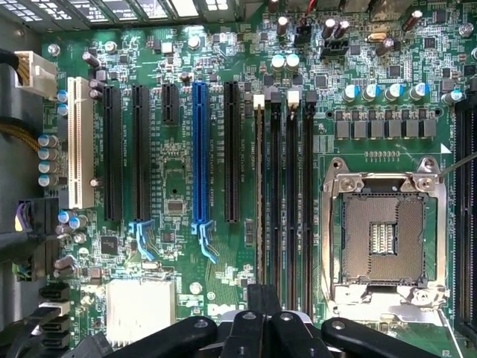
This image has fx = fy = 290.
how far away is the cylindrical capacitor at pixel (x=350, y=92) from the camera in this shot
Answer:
18.0 centimetres
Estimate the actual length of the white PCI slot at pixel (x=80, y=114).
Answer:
8.5 centimetres
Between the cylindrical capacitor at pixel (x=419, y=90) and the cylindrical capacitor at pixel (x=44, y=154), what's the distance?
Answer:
24.6 centimetres
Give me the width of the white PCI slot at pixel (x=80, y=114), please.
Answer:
1.6 centimetres
